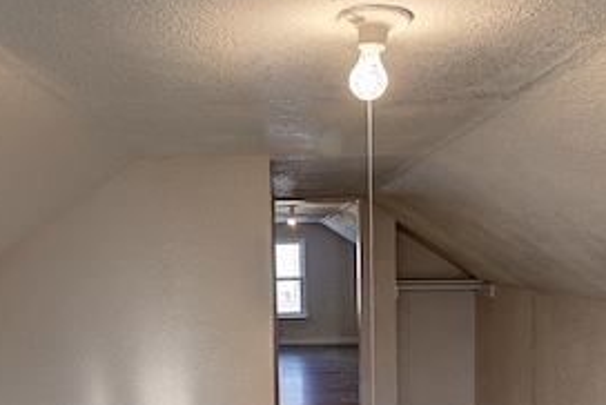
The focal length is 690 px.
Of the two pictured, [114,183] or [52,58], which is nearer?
[52,58]

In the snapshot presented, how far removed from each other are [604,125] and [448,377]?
4.42 m

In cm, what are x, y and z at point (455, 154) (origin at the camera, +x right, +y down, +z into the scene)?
(56, -17, 258)

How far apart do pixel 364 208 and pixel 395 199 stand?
91cm

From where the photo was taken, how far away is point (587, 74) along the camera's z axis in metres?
1.52

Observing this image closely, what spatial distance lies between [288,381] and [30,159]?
603cm

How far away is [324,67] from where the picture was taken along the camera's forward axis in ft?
5.37

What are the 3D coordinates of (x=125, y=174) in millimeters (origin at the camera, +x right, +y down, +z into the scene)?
(-750, -110, 2874)

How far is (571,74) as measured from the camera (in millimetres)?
1555

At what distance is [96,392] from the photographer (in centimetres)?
281

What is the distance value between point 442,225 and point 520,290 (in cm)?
92

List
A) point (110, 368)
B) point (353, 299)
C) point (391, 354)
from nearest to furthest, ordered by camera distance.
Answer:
point (110, 368) < point (391, 354) < point (353, 299)

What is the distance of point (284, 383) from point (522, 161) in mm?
5779

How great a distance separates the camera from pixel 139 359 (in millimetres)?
2835

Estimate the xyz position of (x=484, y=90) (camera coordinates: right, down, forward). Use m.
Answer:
(0.45, -0.28, 1.79)

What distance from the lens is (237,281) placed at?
9.43 feet

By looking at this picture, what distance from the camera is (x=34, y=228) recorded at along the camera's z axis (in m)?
2.75

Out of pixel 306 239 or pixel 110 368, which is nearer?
pixel 110 368

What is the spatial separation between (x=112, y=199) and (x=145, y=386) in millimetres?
807

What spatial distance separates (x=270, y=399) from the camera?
9.49ft

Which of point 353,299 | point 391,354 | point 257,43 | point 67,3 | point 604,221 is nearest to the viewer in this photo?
point 67,3

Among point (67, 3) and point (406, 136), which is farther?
point (406, 136)

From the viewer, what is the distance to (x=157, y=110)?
6.49 feet
